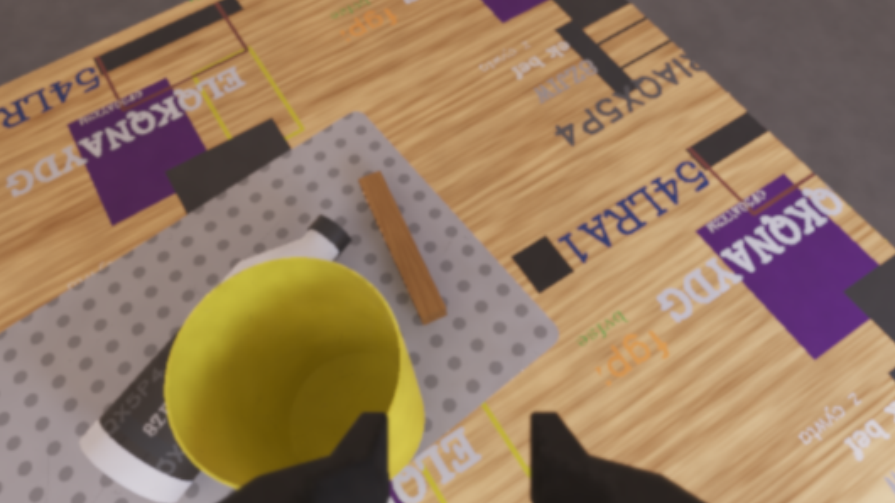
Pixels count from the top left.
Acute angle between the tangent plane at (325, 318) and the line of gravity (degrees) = 2
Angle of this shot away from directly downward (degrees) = 25
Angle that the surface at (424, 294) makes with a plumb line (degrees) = 89
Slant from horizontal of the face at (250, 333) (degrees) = 88
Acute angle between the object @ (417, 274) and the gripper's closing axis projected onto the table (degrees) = 66
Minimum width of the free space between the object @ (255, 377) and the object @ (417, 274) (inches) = 1.3
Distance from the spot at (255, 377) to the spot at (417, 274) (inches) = 5.3
